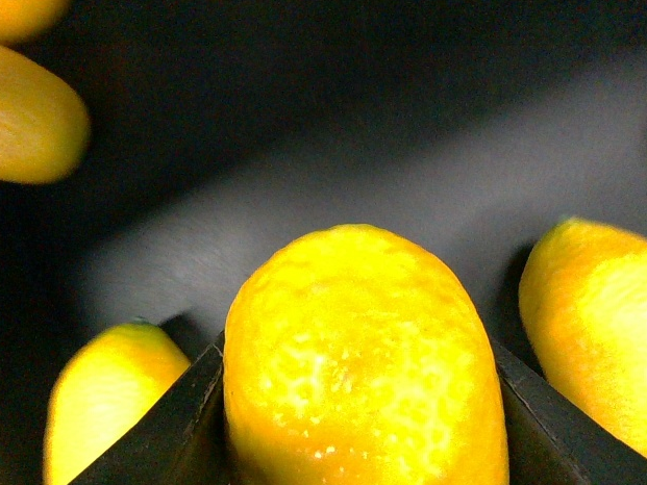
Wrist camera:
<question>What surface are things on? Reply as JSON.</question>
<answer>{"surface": "plain, smooth-looking", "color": "dark grey to black"}</answer>
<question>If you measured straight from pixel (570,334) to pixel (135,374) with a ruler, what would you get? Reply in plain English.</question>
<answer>It's about 5.6 inches.</answer>
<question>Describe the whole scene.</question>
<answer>A bright yellow, rounded object fills the bottom centre, with dark gripper parts on either side of it. More yellow objects lie to the left and right and in the top left corner. The surface behind them is dark grey, fading to black.</answer>
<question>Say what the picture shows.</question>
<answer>Several rounded yellow objects that look like fruit are seen close up against a dark background.</answer>
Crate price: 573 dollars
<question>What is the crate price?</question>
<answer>The crate price is 573 dollars.</answer>
